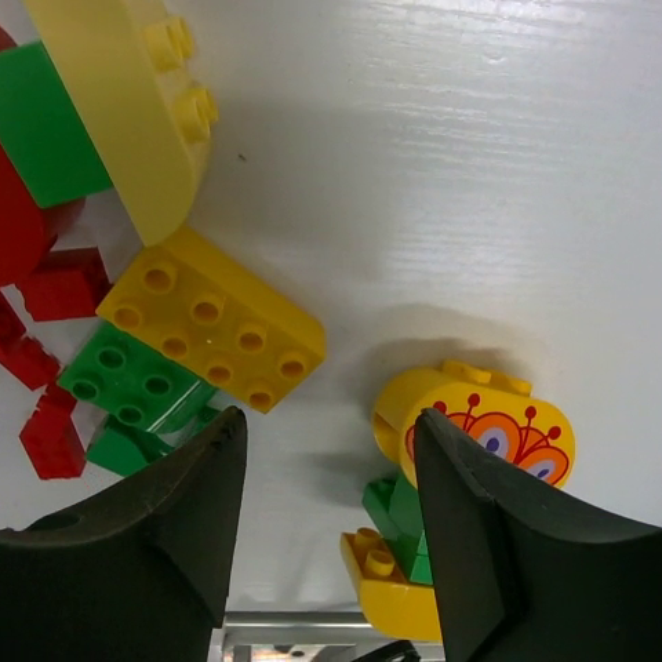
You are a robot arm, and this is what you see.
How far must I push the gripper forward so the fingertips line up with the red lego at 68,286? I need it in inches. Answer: 1.3
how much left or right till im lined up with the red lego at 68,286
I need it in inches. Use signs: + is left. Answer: +2.9
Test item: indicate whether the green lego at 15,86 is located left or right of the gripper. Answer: left
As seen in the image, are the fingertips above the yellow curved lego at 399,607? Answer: yes
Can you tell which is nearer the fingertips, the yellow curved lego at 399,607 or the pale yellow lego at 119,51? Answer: yellow curved lego
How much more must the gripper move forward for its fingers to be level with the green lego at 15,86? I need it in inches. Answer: 1.2
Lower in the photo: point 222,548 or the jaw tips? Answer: point 222,548
